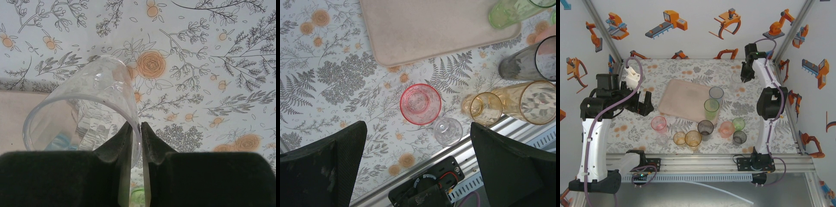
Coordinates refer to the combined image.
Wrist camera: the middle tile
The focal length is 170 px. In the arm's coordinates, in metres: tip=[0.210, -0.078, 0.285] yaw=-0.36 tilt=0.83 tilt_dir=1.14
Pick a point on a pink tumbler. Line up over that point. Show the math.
Pink tumbler: at (420, 104)
Where the gripper would land: (410, 106)
Offset right in the picture ≈ 0.027 m
Offset up in the picture ≈ 0.006 m
Picture right, in the arm's axes = (cos(yaw), sin(yaw)) = (cos(-0.36), sin(-0.36)) = (0.936, -0.352)
Picture up, in the arm's axes = (-sin(yaw), cos(yaw)) = (0.352, 0.936)
Move = offset right × picture right + offset up × picture up = 0.027 × (0.936, -0.352) + 0.006 × (0.352, 0.936) = (0.027, -0.004) m
Target = tip + move = (0.210, -0.078) + (0.027, -0.004) = (0.237, -0.082) m
Length of the move = √(0.027² + (-0.004)²) = 0.027 m
Lined up before moving (within 0.02 m)? 0.027 ≥ 0.02, so no
